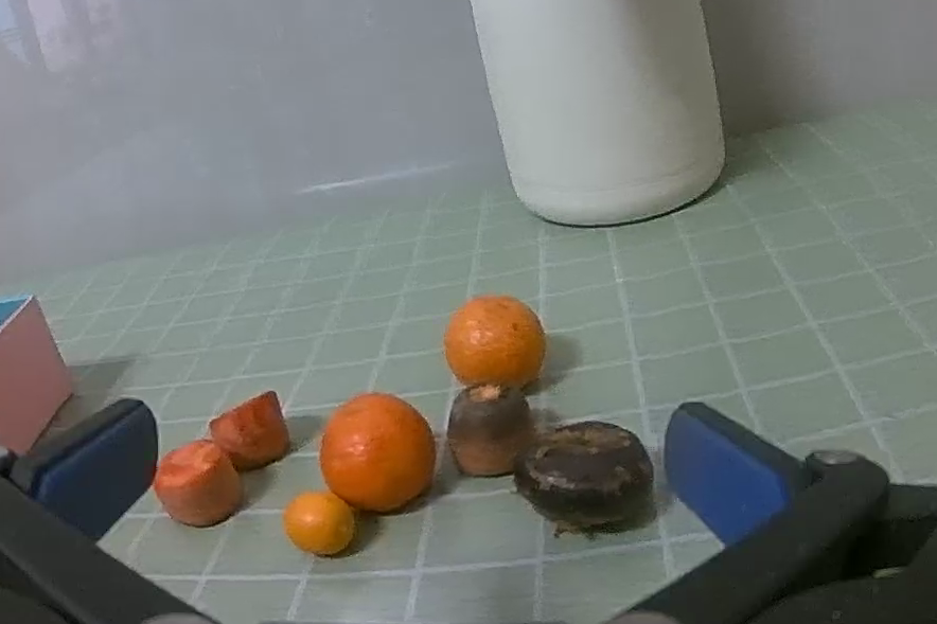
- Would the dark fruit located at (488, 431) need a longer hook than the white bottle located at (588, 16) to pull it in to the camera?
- No
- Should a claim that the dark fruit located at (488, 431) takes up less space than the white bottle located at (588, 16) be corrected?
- No
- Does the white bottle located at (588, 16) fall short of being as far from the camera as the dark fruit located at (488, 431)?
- No
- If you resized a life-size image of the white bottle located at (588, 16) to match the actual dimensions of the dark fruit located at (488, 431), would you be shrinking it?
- Yes
